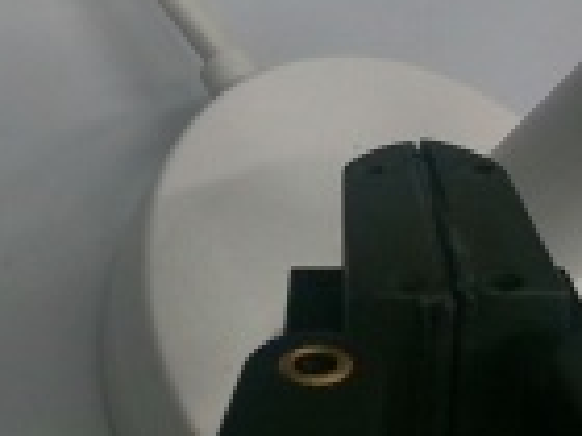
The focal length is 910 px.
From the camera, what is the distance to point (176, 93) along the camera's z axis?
188 millimetres

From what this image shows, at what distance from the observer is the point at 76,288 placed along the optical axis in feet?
0.523

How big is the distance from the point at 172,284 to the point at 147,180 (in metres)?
0.047

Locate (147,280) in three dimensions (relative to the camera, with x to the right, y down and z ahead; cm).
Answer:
(-2.0, 0.9, 13.2)

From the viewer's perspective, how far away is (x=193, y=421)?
12.4 centimetres

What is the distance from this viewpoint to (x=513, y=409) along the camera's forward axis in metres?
0.077

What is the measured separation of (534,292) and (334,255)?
71 mm

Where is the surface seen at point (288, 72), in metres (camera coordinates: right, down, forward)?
(0.000, -0.026, 0.161)

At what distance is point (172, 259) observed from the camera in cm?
13.5

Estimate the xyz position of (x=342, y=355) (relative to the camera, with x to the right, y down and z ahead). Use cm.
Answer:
(0.4, 1.1, 7.1)

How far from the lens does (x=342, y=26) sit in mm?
219

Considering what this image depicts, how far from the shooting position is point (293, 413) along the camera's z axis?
6.5cm

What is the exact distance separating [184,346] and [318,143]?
0.045 meters

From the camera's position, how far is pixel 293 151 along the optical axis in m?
0.152

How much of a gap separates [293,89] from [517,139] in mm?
67

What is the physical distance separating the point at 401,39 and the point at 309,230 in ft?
0.312

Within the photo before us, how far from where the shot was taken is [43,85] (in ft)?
0.580
